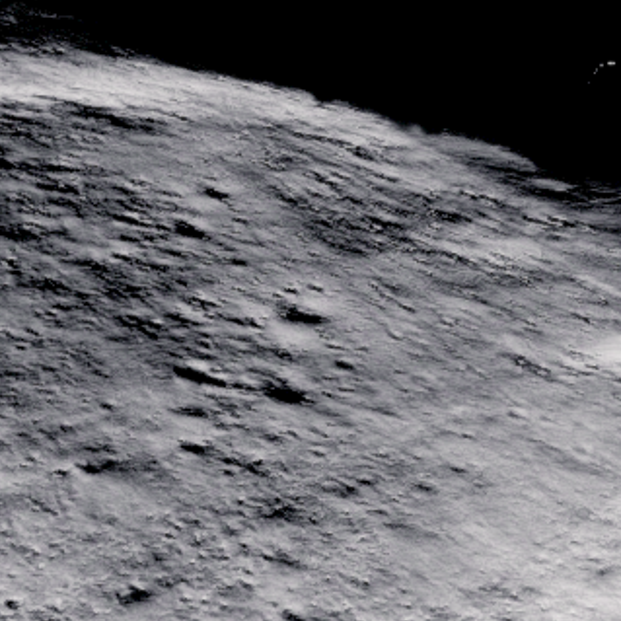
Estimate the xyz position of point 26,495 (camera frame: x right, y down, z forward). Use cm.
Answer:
(-498, 312, 1219)

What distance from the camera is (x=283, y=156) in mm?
27071

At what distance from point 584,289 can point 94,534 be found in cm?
1648

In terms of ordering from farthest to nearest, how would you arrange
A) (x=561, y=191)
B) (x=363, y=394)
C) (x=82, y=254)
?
(x=561, y=191) → (x=82, y=254) → (x=363, y=394)

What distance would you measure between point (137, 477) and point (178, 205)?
1168cm

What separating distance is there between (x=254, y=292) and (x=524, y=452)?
8.40m

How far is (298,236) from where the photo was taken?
21310 mm

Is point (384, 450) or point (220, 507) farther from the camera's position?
point (384, 450)

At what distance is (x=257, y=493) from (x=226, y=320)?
5.65 meters

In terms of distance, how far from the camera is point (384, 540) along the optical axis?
12025 mm

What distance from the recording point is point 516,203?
26.4 m

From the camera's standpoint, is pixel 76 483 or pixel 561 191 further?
pixel 561 191

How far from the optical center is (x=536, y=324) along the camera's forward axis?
61.5ft

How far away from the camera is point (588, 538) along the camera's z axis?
40.4ft

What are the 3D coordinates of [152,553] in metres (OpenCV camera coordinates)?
(-2.56, 3.88, 11.46)

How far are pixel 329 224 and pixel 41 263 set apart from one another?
9.39 metres

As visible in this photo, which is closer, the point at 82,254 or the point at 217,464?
the point at 217,464

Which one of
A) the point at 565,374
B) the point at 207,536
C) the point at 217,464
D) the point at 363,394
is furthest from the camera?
the point at 565,374

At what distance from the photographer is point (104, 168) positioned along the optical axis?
78.1 ft

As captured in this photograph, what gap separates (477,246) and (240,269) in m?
9.02

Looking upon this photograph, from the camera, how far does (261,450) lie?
44.7ft

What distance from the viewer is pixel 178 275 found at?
18652mm

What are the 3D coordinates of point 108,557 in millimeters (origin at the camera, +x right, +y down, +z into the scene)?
(-3248, 3881, 11337)
